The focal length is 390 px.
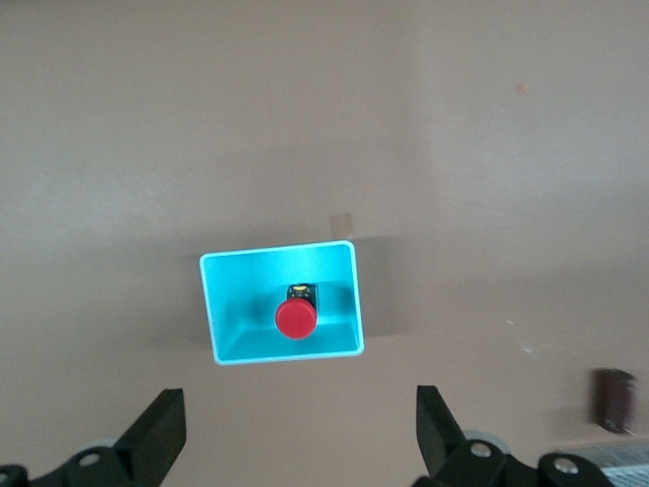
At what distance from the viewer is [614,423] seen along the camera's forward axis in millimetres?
421

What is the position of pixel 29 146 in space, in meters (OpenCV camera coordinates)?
(-0.331, -0.113, 0.433)

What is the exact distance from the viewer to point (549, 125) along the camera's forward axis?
15.79 inches

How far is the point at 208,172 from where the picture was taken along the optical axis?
42.6 centimetres

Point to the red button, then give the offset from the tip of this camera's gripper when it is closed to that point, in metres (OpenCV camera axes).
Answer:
(296, 319), offset (-0.018, 0.003, 0.198)

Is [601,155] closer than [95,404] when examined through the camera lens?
Yes

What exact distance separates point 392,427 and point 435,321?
0.14m

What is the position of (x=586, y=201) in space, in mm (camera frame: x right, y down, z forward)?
(272, -49, 409)

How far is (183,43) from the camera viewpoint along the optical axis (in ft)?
1.34

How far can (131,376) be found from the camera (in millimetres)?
463

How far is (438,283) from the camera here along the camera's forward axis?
1.407ft

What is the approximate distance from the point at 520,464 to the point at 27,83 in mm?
548

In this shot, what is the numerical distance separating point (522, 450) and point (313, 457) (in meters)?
0.24

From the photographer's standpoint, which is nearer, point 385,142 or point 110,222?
point 385,142

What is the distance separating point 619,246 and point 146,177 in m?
0.51

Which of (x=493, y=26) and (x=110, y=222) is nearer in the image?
(x=493, y=26)

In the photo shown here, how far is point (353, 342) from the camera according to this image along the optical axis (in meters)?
0.39

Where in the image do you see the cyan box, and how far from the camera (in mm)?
(227, 305), 409 mm

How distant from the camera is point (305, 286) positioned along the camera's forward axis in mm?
407
